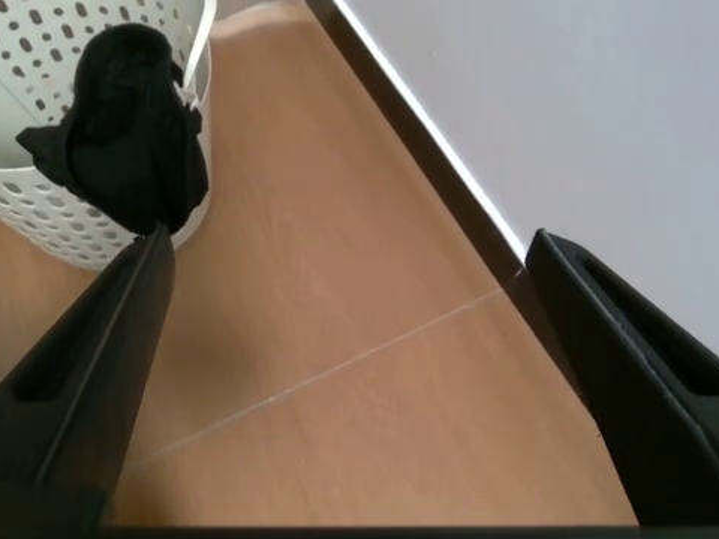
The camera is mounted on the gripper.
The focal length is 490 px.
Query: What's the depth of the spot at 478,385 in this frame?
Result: roughly 79.2 cm
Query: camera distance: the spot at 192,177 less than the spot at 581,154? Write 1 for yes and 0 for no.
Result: 1
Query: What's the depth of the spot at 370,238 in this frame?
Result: roughly 88.5 cm
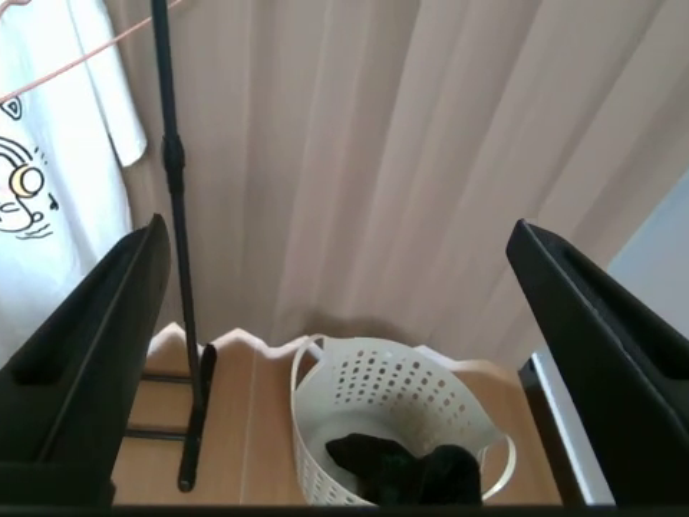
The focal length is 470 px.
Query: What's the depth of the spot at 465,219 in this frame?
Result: roughly 107.8 cm
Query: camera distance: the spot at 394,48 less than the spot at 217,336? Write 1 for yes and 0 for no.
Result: 1
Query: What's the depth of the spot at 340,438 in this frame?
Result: roughly 125.7 cm
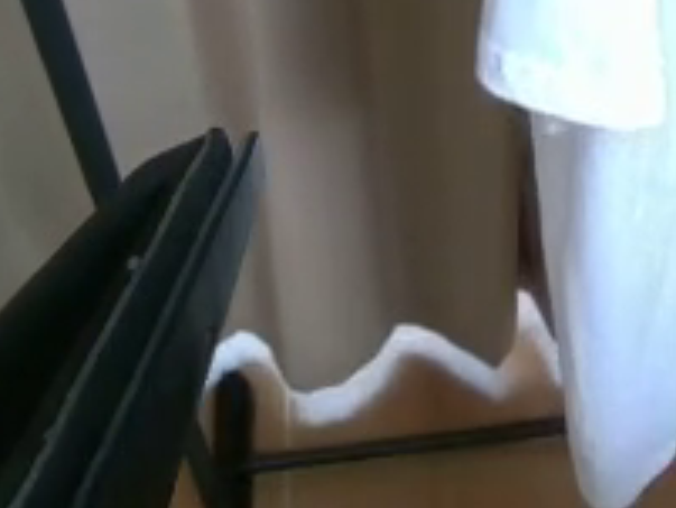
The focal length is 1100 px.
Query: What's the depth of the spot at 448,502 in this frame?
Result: roughly 119.3 cm
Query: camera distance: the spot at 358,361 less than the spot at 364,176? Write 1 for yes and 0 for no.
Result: 0
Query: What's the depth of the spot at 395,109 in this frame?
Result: roughly 105.3 cm
